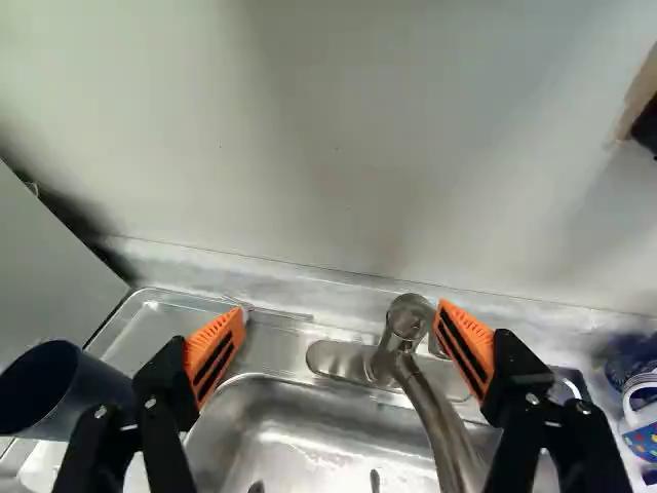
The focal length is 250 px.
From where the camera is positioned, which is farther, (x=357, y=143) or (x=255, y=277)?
(x=255, y=277)

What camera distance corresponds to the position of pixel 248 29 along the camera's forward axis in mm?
191

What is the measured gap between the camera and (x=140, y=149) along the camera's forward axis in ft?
0.98

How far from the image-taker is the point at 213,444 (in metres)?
0.35

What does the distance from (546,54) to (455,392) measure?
398 mm

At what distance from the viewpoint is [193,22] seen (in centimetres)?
19.4

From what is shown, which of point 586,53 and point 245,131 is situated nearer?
point 586,53

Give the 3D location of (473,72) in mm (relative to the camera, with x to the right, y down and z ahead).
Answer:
(105, -142, 186)

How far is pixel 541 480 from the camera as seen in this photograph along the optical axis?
323 mm

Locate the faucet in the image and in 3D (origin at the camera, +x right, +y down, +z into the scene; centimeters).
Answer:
[409,320], at (7.4, 6.7, 25.5)

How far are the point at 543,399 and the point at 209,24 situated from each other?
0.33 metres

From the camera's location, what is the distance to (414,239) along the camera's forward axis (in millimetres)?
324

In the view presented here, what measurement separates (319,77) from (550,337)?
0.47 meters

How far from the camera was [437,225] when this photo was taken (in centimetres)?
29.9

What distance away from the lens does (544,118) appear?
0.652 ft

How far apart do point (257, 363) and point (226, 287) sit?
0.484 feet

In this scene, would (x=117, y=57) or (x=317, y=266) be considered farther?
(x=317, y=266)

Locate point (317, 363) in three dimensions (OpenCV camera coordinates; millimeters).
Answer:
(-32, 171, 393)
